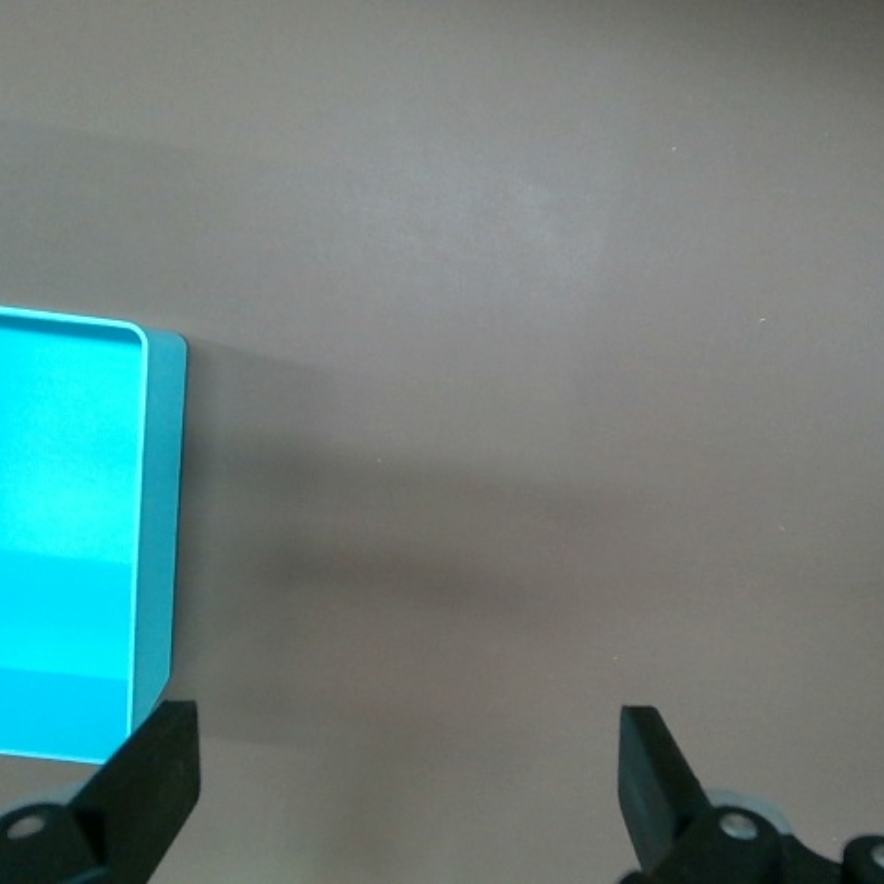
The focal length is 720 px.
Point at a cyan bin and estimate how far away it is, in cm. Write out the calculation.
Location: (23, 428)
Edges: (2, 751), (25, 310)
Apparent size = √((25 − 2)² + (751 − 310)²) = 442 px
Actual size ≈ 33.4 cm
Distance = focal length × actual size ÷ apparent size = 720 × 33.4 ÷ 442 = 54.4 cm
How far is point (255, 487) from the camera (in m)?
0.591
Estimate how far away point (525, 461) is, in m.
0.592
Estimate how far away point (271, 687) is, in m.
0.621
